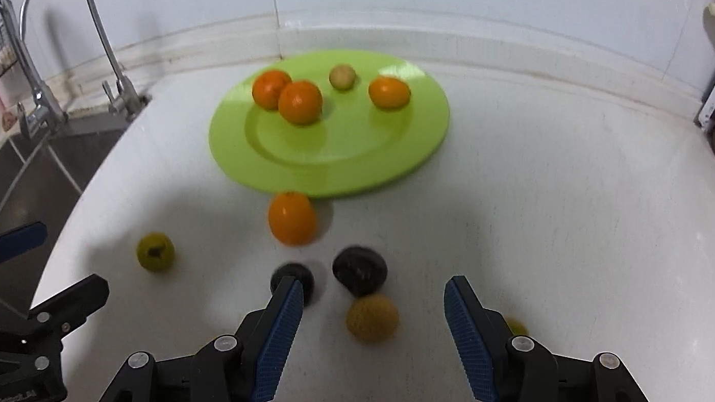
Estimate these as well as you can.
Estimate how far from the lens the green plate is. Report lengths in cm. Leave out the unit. 24.9
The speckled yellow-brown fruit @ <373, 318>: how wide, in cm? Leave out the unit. 2.5
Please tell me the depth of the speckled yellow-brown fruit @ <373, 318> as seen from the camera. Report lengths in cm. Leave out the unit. 14.9
